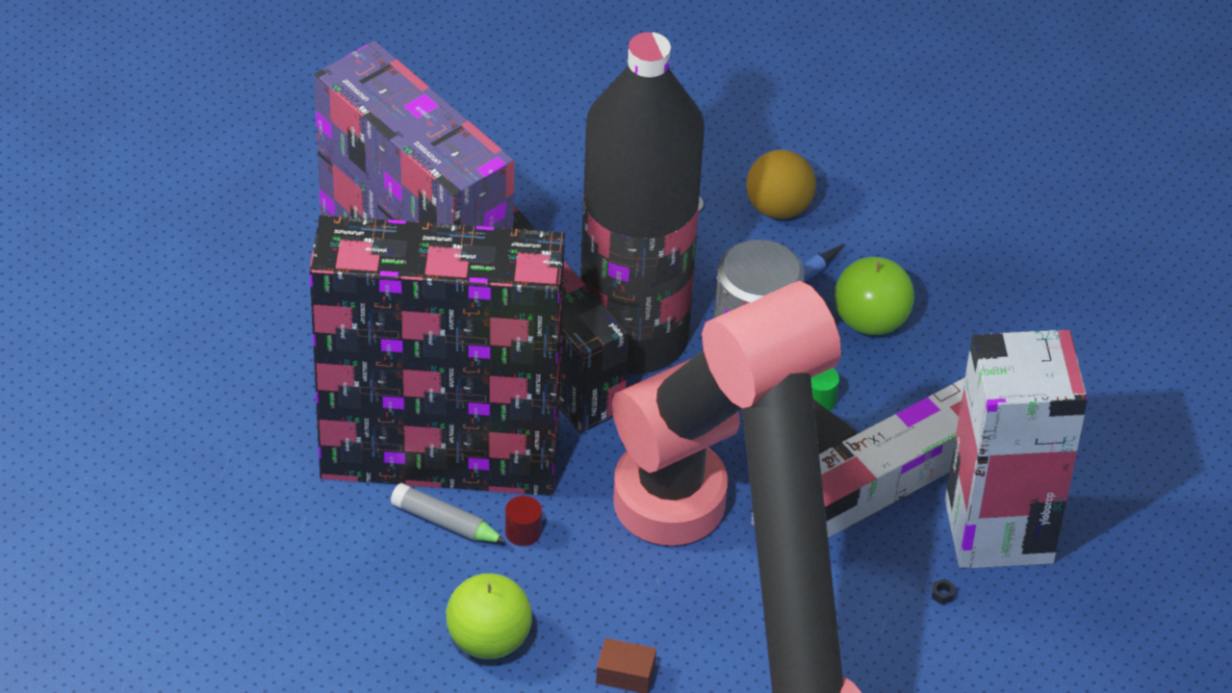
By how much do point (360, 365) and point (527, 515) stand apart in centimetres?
17.3

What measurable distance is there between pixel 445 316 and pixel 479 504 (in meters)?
0.198

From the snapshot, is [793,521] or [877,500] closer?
[793,521]

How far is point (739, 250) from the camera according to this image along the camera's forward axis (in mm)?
2603

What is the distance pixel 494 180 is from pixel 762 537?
378 mm

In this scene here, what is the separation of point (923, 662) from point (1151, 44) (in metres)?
0.706

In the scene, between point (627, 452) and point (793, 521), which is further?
point (627, 452)

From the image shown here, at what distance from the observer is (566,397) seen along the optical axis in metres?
2.629

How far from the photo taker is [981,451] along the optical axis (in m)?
2.457

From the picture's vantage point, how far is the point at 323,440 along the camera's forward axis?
2562 mm

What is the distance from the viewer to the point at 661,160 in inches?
98.61

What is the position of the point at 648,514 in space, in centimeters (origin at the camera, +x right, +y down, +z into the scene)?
(2.4, 12.5, 254.3)

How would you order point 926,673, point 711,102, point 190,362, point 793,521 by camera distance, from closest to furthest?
point 793,521 → point 926,673 → point 190,362 → point 711,102

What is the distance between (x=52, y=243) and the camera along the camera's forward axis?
2.750m

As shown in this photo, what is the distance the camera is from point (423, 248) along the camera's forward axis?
2.440m

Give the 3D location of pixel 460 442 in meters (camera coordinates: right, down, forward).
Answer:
(-0.116, 0.072, 2.553)

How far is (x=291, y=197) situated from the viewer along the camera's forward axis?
9.164ft
